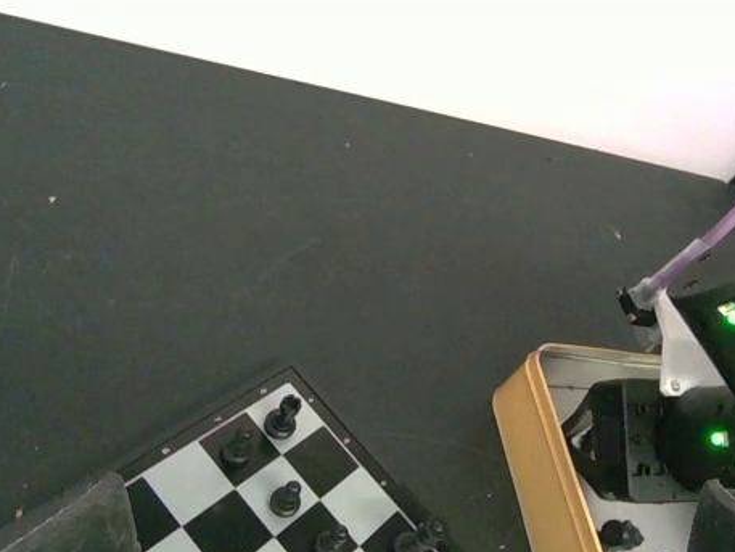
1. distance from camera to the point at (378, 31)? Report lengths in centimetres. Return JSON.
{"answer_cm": 61.5}
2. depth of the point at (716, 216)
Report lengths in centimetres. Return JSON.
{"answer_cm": 76.6}
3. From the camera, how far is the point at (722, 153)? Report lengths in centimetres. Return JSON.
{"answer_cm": 84.7}
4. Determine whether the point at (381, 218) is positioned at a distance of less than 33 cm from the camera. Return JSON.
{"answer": false}
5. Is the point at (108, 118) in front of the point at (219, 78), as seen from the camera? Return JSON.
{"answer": true}
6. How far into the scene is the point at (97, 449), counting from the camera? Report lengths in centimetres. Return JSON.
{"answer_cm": 32.3}
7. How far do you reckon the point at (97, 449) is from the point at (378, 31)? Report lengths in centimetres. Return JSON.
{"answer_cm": 45.9}
